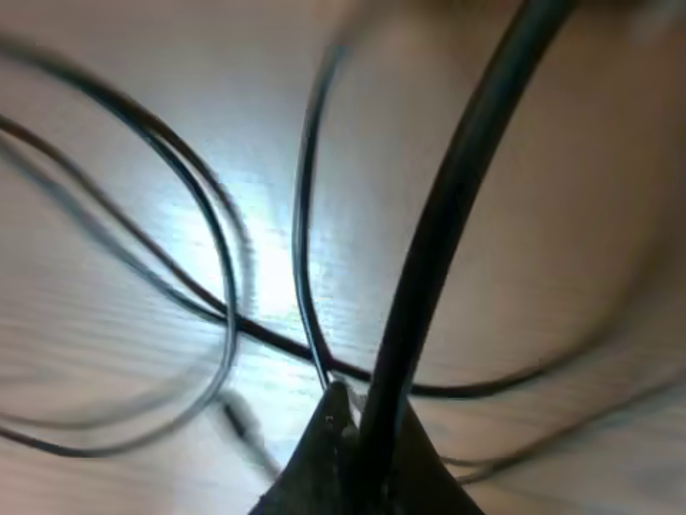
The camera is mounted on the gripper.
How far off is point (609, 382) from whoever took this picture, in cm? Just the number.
21.6

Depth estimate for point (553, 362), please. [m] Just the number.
0.210

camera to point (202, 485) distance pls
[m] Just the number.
0.263

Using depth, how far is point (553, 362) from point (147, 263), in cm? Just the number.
18.3

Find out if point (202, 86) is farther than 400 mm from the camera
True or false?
false

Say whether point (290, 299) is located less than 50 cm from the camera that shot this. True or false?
true

